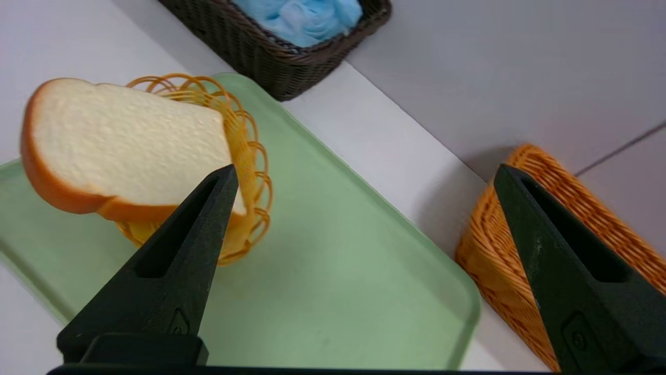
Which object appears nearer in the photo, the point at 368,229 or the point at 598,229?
the point at 368,229

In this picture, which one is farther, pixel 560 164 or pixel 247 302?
pixel 560 164

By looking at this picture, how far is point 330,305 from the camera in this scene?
0.979 feet

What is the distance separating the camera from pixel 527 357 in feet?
1.143

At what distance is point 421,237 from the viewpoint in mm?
366

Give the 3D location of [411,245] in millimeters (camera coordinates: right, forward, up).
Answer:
(82, 365, -60)

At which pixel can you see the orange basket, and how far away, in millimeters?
(500, 260), 285 millimeters

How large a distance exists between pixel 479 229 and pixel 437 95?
0.219m

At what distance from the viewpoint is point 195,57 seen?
0.393 m

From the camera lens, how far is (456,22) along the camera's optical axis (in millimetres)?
383

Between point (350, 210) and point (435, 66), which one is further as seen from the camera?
point (435, 66)

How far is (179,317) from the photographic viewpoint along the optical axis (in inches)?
2.92

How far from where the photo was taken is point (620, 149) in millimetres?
357

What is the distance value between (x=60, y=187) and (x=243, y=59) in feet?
0.777

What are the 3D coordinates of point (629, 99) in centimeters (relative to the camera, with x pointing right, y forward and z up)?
(28.9, 32.9, 8.9)

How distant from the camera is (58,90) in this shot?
0.700 ft

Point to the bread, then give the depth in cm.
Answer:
[119,140], 22.3 cm

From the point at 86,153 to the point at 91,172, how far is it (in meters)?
0.013

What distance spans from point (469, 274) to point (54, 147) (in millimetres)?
366
